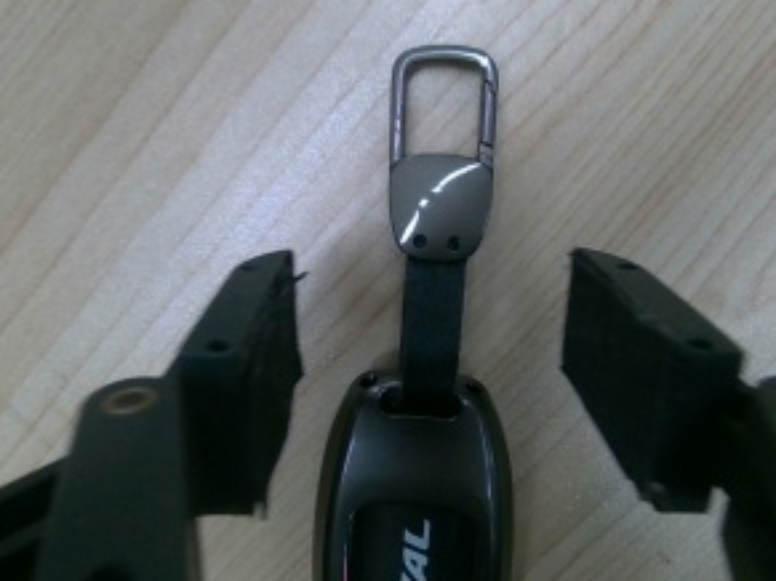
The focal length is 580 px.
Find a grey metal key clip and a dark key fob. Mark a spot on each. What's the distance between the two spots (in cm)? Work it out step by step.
Grey metal key clip: pixel (438, 182), depth ≈ 11.2 cm
Dark key fob: pixel (414, 483), depth ≈ 11.2 cm
Offset in the image plane ≈ 5.8 cm
Depth offset = 11.2 - 11.2 = 0.0 cm
Straight-line distance = √(offset in the image plane² + depth offset²) = √(5.8² + 0.0²) = 5.8 cm
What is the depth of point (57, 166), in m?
0.129
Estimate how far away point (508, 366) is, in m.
0.127
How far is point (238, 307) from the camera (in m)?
0.081
